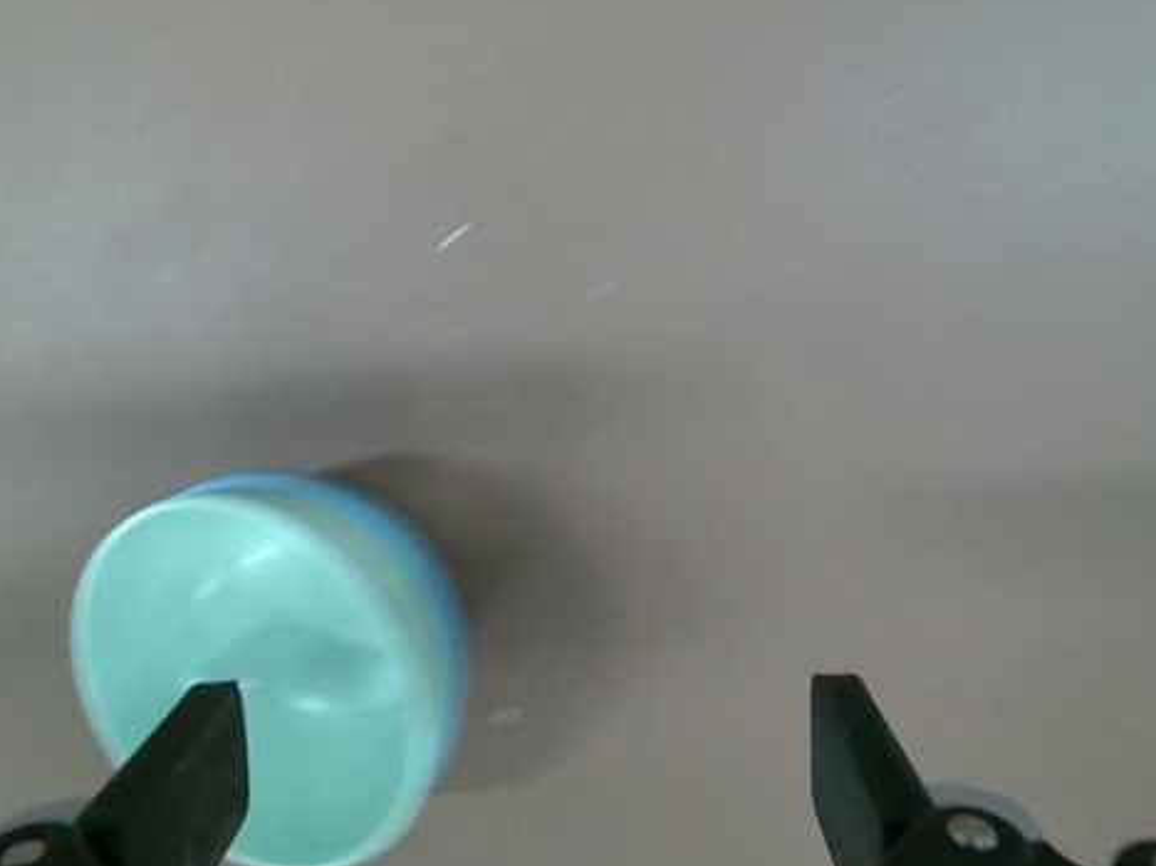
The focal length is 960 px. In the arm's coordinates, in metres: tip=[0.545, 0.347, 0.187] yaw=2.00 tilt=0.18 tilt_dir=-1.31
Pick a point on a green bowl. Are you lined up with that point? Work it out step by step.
Green bowl: pixel (258, 681)
Where the gripper would land: (650, 464)
Gap right in the image ≈ -0.134 m
Gap up in the image ≈ -0.071 m
Image right, in the arm's axes = (cos(yaw), sin(yaw)) = (cos(2.00), sin(2.00)) = (-0.416, 0.909)
Image up, in the arm's axes = (-sin(yaw), cos(yaw)) = (-0.909, -0.416)
Move = gap right * image right + gap up * image up = -0.134 * (-0.416, 0.909) + (-0.071) * (-0.909, -0.416) = (0.120, -0.092) m
Target = tip + move = (0.545, 0.347) + (0.120, -0.092) = (0.665, 0.255) m
Length of the move = sqrt(0.120^2 + (-0.092)^2) = 0.151 m
Lined up (within 0.02 m)? 0.151 >= 0.02, so no
